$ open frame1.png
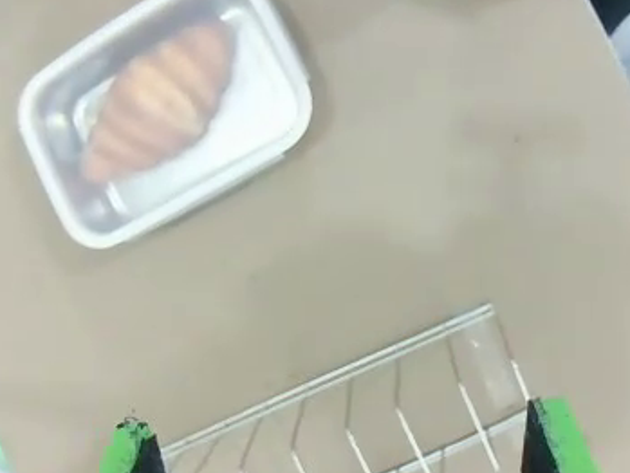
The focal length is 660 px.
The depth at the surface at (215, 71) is 48.0 centimeters.
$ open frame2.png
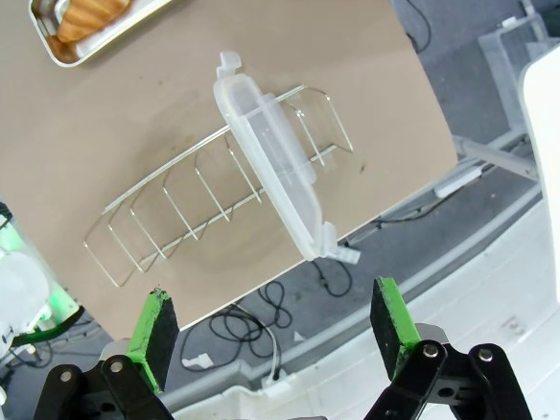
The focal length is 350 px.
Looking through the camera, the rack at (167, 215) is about 43.2 centimeters away.
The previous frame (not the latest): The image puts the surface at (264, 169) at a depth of 47.3 centimeters.
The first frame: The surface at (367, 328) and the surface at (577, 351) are 15.0 centimeters apart.
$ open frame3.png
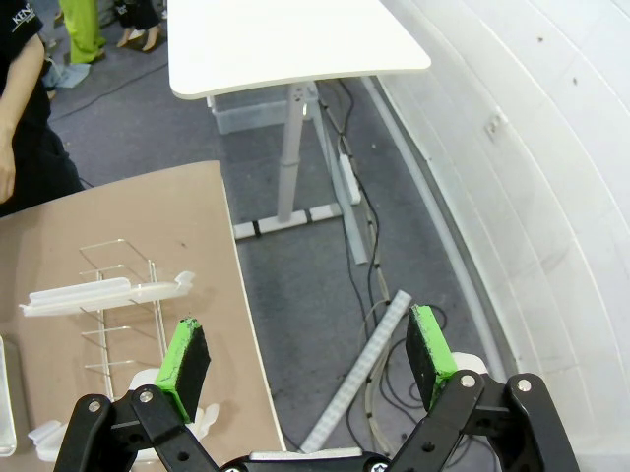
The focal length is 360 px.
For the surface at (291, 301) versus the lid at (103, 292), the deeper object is the surface at (291, 301).
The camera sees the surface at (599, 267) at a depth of 78.0 centimeters.
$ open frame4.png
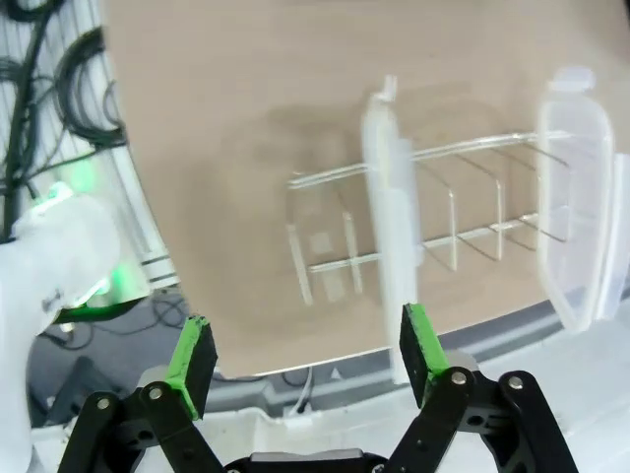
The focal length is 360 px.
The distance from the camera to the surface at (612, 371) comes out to 111.0 centimeters.
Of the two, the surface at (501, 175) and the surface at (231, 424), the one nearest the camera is the surface at (501, 175).
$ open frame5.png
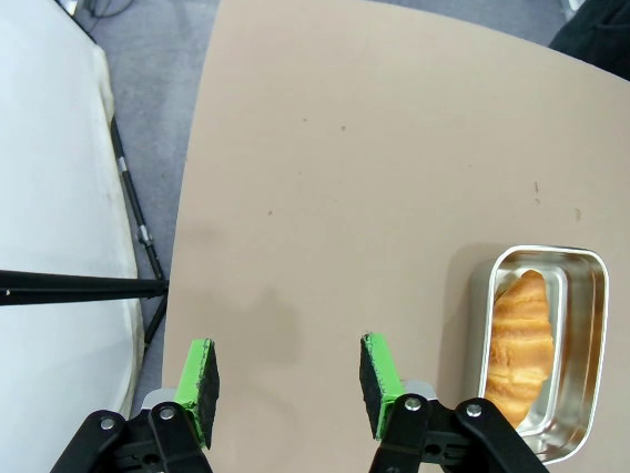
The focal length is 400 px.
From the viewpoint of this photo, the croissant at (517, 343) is 28.0 centimeters away.
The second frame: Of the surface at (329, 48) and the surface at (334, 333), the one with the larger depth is the surface at (334, 333).
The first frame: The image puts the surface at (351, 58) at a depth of 46.1 centimeters.
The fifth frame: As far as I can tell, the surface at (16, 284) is 43.9 centimeters from the camera.
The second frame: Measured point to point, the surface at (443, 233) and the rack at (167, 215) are 137.7 centimeters apart.
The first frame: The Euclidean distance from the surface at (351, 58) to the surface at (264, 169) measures 10.1 centimeters.
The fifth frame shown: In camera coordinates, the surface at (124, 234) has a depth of 111.5 centimeters.
